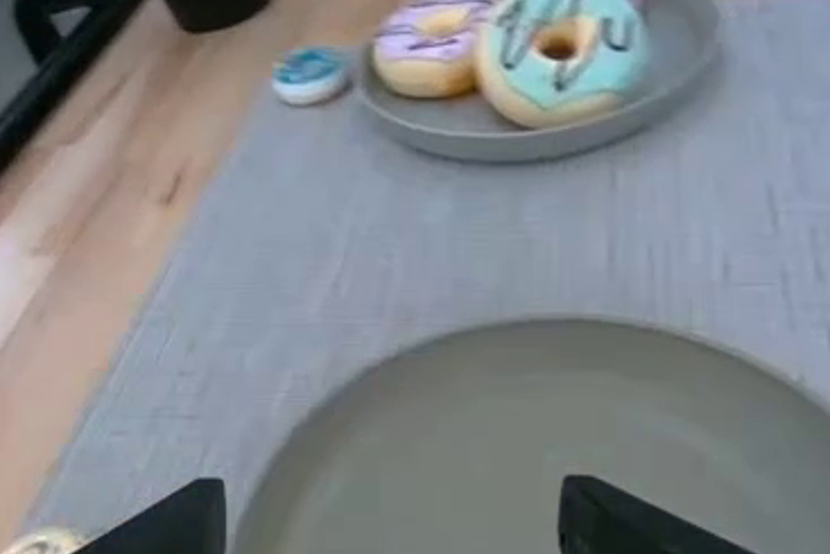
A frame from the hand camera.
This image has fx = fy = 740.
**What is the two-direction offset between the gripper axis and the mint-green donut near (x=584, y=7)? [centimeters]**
11.5 cm to the right and 11.0 cm up

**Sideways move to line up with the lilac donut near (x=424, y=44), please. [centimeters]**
4.1 cm to the right

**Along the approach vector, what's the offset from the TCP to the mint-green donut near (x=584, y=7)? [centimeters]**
30.9 cm

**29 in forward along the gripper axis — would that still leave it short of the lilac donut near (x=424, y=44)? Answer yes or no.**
no

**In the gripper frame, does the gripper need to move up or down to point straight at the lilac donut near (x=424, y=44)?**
up

